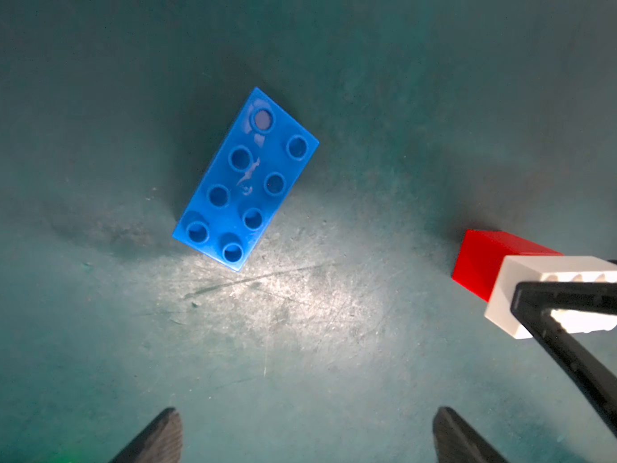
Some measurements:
<question>Is the blue brick at (x=267, y=148)'s width under 0.7 in? Return a boolean.</question>
<answer>false</answer>
<question>When you look at this picture and think about how far things are from the camera, which would you say is nearer, the white building block or the blue brick at (x=267, y=148)?</question>
<answer>the blue brick</answer>
<question>Report the longest visible dimension of the blue brick at (x=267, y=148).</question>
<answer>2.4 in</answer>
